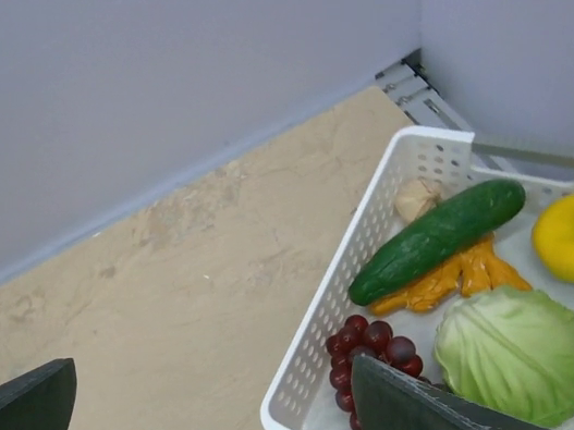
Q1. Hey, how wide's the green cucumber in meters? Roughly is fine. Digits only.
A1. 0.04

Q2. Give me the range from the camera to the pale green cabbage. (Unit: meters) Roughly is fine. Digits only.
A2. 0.30

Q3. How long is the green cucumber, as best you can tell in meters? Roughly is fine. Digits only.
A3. 0.17

